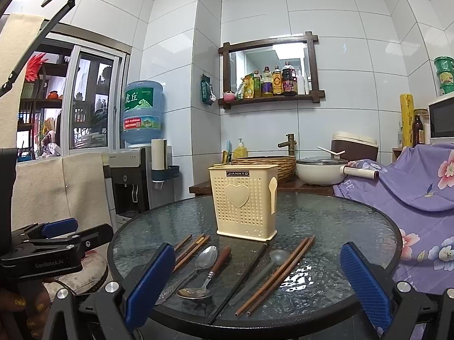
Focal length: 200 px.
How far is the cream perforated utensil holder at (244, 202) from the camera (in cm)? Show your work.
Physical size ≈ 16.1 cm
Edges: (243, 164), (243, 238)
Apparent size = 238 − 164 = 74 px
Depth = focal length × physical size / apparent size = 200 × 16.1 / 74 = 43.5 cm
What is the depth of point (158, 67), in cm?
116.1
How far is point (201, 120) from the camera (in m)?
1.271
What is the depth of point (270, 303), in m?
0.233
